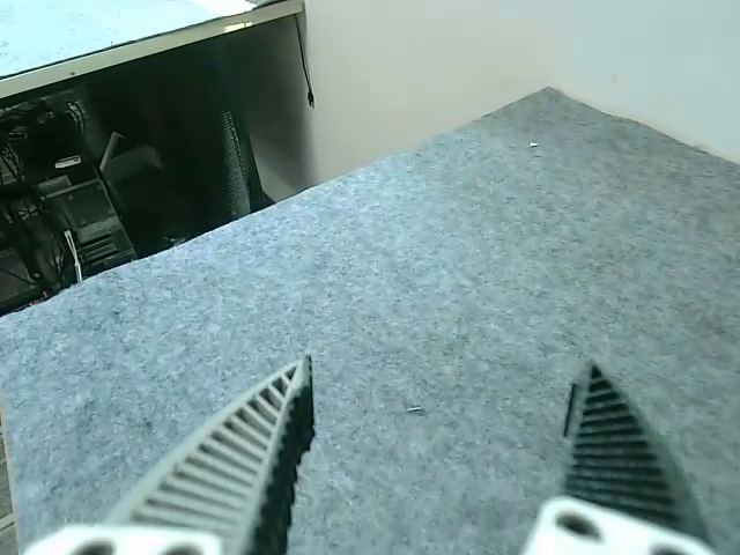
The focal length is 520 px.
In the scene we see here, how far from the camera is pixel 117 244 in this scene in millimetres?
1539

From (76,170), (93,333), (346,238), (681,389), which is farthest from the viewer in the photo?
(76,170)

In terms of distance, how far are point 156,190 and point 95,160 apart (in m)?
0.170

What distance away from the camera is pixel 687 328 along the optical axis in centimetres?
33.2

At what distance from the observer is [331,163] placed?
49.20 inches

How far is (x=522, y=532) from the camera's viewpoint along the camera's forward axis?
0.254m

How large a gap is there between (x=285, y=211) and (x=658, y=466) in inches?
16.69

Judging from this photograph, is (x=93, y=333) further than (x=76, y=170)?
No

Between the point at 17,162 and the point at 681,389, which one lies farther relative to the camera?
the point at 17,162

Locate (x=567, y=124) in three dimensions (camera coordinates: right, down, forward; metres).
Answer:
(0.203, -0.157, 0.535)

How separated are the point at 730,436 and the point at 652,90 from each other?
13.97 inches

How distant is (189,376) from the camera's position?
345 mm

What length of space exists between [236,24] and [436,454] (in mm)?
986

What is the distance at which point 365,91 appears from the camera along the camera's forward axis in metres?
0.973

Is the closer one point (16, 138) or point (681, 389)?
point (681, 389)

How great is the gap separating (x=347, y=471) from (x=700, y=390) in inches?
8.09

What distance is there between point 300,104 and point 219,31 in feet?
0.937

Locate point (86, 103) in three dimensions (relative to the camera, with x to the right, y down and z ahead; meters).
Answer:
(-0.744, -0.461, 1.381)

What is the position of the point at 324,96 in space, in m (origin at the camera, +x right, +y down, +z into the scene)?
(-0.096, -0.396, 1.138)

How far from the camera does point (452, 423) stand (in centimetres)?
30.0

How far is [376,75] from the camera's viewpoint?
3.028 ft

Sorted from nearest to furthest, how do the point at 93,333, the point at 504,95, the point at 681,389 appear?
the point at 681,389, the point at 93,333, the point at 504,95

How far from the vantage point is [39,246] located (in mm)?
1419
